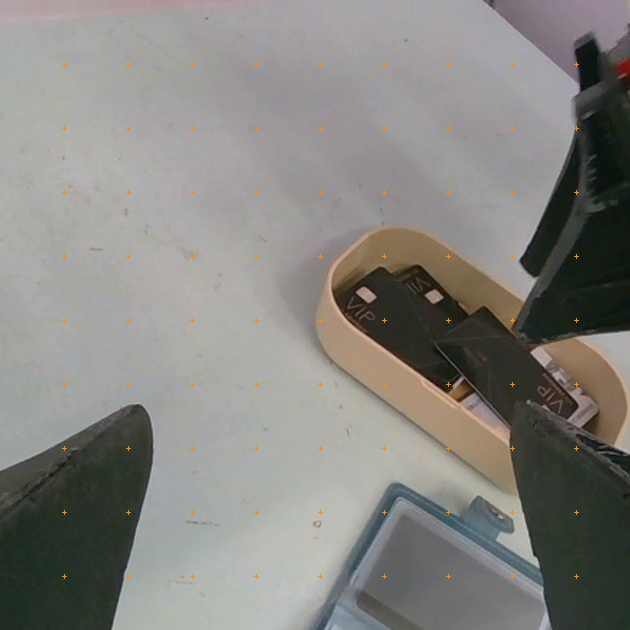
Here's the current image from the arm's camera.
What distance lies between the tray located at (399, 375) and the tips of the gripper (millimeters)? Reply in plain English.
Around 187 millimeters to the tray located at (399, 375).
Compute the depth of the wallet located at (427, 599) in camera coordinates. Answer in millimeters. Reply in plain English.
Estimated at 297 millimeters.
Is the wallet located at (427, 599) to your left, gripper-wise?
Nope
